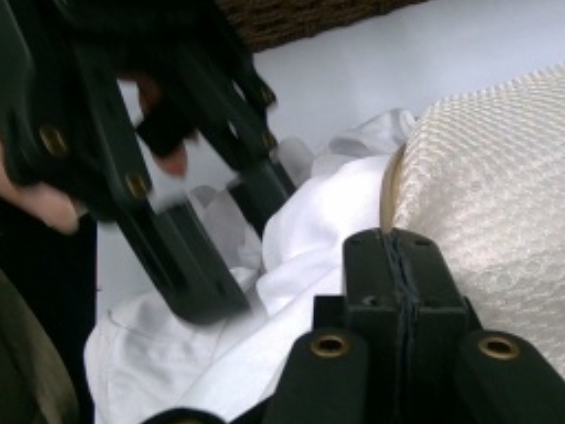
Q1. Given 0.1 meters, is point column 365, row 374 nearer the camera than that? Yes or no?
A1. Yes.

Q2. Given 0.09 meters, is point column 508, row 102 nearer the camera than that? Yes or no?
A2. No.

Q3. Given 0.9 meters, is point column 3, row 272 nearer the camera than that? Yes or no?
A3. Yes.

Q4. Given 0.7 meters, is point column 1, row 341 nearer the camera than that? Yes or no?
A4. Yes.

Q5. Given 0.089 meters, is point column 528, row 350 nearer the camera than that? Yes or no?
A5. Yes.

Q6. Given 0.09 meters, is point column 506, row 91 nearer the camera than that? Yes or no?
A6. No.

